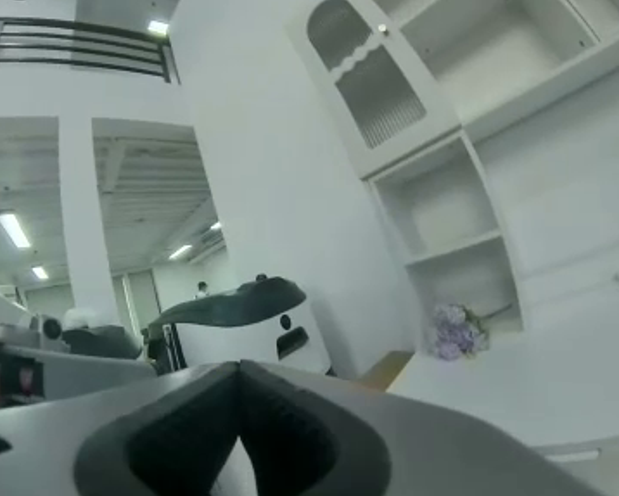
- Report the depth value at the spot at pixel (127, 254). Report lengths in meters.
= 4.078
- When you look at this photo, can you tell me which of the two, the spot at pixel (192, 393) or the spot at pixel (405, 37), is positioned farther away from the camera that took it?
= spot at pixel (405, 37)
- How much distance separates the camera from the spot at pixel (172, 85) (meters)?
= 1.708
- What distance is there between the spot at pixel (405, 37) and the spot at pixel (429, 139) (meters)?
= 0.326
- Depth of the spot at pixel (429, 139) from the viewer (meters)?
= 0.612
